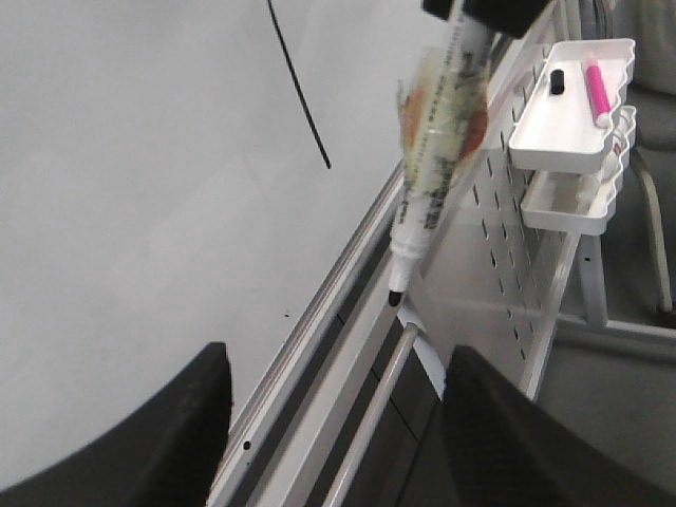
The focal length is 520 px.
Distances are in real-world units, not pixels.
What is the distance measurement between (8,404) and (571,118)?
52.3 centimetres

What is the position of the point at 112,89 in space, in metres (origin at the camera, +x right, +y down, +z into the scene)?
(-0.102, -0.065, 0.237)

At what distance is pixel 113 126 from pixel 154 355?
0.111 m

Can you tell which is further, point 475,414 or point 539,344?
point 539,344

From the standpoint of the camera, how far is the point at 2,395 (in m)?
0.206

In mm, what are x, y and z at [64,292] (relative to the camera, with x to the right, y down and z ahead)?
(-115, 25, 221)

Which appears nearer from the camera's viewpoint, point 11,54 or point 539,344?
point 11,54

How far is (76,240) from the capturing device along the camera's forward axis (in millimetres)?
225

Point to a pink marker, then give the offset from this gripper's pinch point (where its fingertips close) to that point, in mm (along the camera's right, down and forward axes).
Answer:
(600, 89), offset (274, -183, 434)

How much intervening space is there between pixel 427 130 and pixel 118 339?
0.173 meters

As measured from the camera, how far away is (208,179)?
279 millimetres

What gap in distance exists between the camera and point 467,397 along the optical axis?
9.9 centimetres

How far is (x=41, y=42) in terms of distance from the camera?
210mm

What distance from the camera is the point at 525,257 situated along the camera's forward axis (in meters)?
0.602

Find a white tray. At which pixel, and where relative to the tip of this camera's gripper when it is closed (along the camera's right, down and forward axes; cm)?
[559, 116], offset (22.7, -15.2, 42.4)

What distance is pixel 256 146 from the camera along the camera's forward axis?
1.000ft

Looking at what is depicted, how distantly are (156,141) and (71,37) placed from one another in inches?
2.21

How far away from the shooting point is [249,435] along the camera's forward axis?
235 mm

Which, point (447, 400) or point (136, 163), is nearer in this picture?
point (447, 400)
